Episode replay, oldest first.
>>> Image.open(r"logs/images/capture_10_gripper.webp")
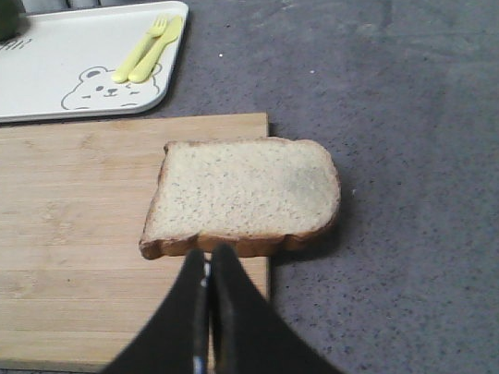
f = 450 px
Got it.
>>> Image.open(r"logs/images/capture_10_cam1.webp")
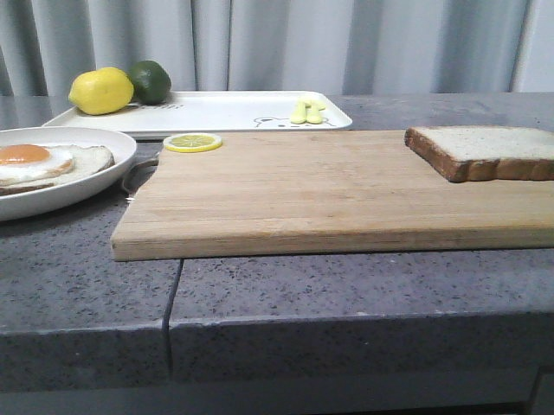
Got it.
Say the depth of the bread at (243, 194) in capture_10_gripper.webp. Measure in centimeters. About 33.3 centimetres.
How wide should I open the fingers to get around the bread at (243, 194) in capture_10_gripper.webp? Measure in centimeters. About 13.6 centimetres.
